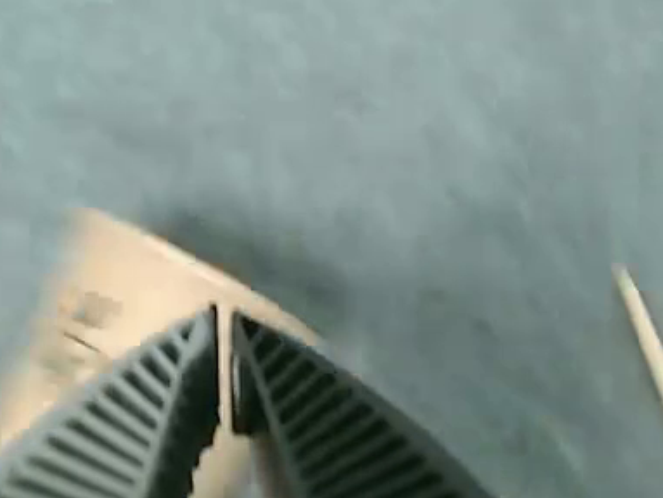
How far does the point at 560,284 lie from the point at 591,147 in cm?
4.6

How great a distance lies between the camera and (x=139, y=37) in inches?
9.65

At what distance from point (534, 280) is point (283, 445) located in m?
0.162

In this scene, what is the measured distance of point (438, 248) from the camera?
0.793 feet

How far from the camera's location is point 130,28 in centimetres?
24.6

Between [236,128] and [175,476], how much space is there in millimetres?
152

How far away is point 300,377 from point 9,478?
42 millimetres

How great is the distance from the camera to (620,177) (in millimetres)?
255

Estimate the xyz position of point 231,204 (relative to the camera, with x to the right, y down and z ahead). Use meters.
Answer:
(-0.030, -0.013, 0.234)

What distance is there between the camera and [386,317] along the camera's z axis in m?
0.237

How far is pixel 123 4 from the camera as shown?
24.9cm

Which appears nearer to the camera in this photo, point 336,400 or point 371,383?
point 336,400

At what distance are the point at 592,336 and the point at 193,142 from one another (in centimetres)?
13.5

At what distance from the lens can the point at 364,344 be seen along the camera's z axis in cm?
23.4

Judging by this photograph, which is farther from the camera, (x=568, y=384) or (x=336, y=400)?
(x=568, y=384)

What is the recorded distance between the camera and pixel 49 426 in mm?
97

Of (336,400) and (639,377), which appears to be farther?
(639,377)

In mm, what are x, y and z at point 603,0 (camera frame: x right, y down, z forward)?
(91, -83, 265)

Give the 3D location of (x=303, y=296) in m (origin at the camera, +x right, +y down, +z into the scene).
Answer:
(-0.008, 0.014, 0.233)

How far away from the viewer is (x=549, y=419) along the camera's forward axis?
24.0 cm
